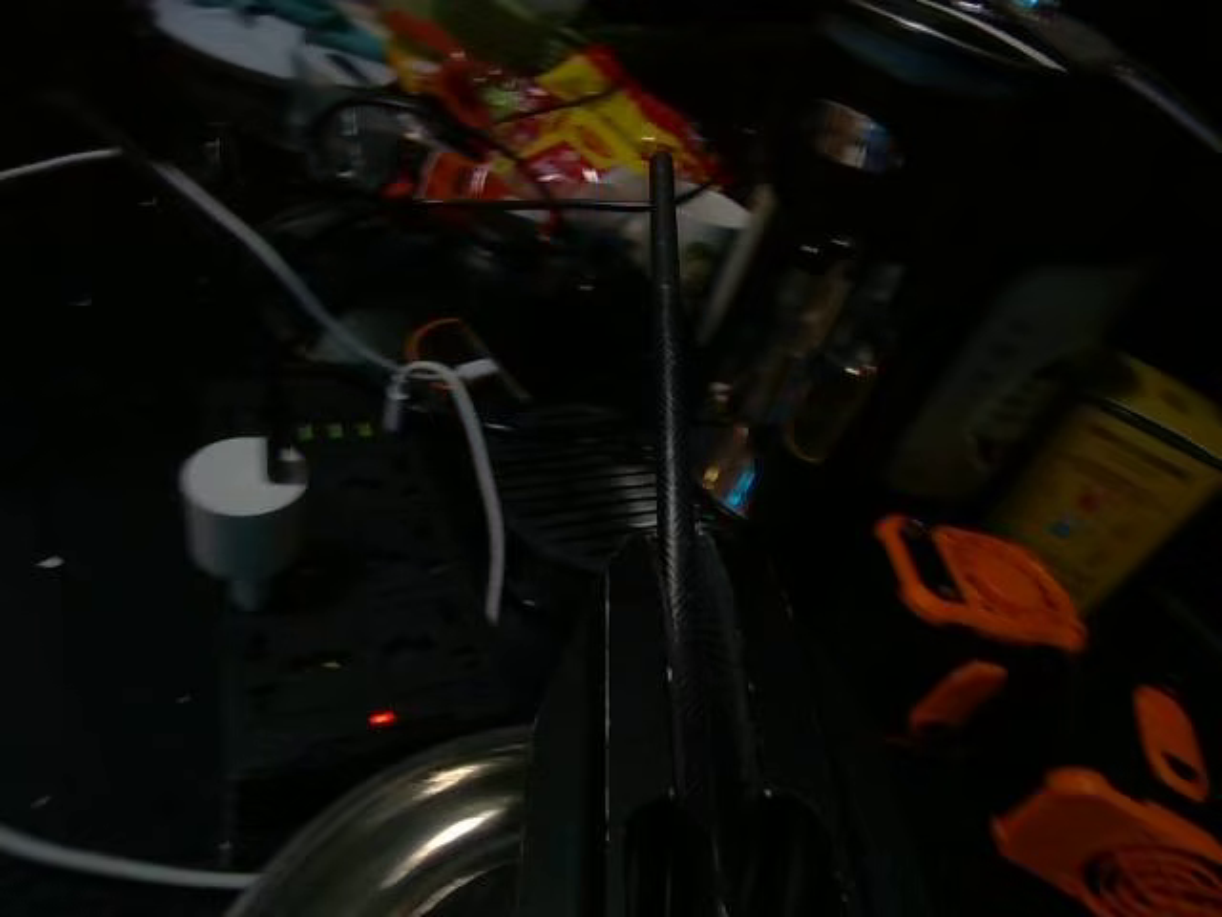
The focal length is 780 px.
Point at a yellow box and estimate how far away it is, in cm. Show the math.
Location: (1131, 463)
Edge pixels: (1062, 427), (1175, 531)
Size in the image = √((1175 − 1062)² + (531 − 427)²) = 154 px
Physical size ≈ 6.9 cm
Distance from the camera = focal length × physical size / size in the image = 780 × 6.9 / 154 = 34.9 cm
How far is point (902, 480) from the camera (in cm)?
34.6
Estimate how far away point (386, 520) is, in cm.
30.5
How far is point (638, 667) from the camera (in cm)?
7.8
